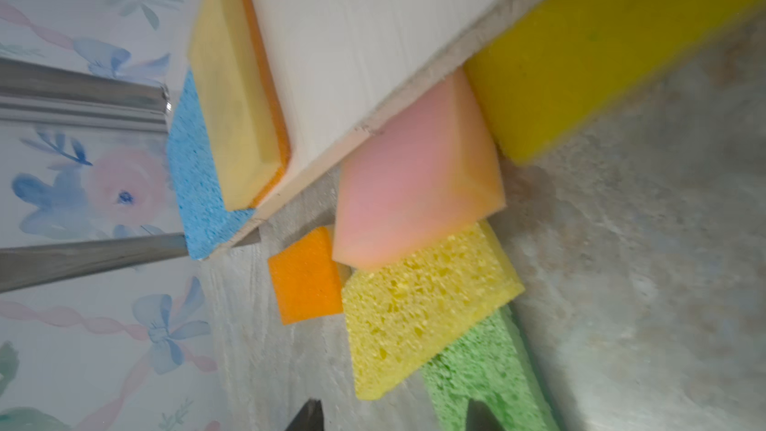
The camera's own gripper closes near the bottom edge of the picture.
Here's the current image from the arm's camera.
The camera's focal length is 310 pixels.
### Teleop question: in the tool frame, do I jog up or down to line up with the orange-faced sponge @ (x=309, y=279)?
Down.

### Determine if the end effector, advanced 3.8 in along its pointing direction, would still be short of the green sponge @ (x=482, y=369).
No.

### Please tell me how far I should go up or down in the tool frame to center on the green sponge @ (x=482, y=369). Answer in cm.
4.8 cm down.

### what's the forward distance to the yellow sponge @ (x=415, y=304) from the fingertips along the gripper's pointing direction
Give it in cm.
6.9 cm.

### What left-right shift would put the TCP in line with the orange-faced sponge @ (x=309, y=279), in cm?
7.4 cm left.

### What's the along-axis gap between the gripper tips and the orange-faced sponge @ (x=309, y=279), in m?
0.174 m.

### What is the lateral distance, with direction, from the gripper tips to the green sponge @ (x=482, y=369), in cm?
5.1 cm right.

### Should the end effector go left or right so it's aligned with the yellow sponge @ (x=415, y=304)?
Right.

